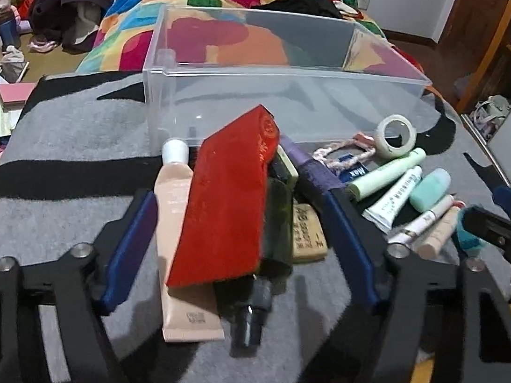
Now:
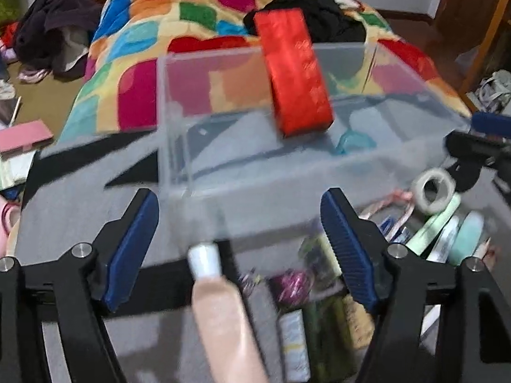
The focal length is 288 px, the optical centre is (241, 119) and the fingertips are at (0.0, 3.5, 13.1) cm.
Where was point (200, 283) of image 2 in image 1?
[167, 167]
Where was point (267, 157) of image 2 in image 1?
[243, 97]
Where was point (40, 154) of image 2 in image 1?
[45, 78]
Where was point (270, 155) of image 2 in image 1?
[245, 96]
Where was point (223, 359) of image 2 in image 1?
[175, 232]
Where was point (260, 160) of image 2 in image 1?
[236, 98]
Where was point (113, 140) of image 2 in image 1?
[111, 74]
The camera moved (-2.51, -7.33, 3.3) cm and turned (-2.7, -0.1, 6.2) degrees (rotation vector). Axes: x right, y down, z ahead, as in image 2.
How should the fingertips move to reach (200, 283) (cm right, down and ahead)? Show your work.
Same point in image 1: (167, 167)
Lens distortion: too large to triangulate
Estimated depth: about 16.1 cm
Right of the camera: about -2.6 cm
Down from the camera: about 10.5 cm
From the fingertips = (right, down, depth) - fingertips = (-2.6, 10.5, 16.1) - (0.0, 3.5, 13.1) = (-2.6, 7.0, 3.0) cm
Is that point where the fingertips would close? no
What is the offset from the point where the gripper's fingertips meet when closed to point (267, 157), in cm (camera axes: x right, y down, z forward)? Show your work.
Same point in image 1: (243, 97)
Lens distortion: small
Corrected for the turn = (243, 97) rotated by (2.7, 0.1, -6.2) degrees = (240, 83)
Disparity in y = 83 - 157 = -74 px
Pixels from centre = 83 - 119 = -36 px
Depth = (focal length * move down - pixels from centre * move ahead) / disparity = (288 * (-7.33) - (-36) * 3.3) / (-74) = (-2111.04 - (-118.8)) / (-74) = -1992.24 / (-74) = 26.9 cm
Right of the camera = (x - centre x) * depth / focal length = (267 - 241) * 26.9 / 288 = 2.4 cm
Down from the camera = (y - centre y) * depth / focal length = (157 - 119) * 26.9 / 288 = 3.5 cm
From the fingertips = (right, down, depth) - fingertips = (2.4, 3.5, 26.9) - (0.0, 3.5, 13.1) = (2.4, 0.0, 13.8) cm
Is that point where the fingertips would close? no
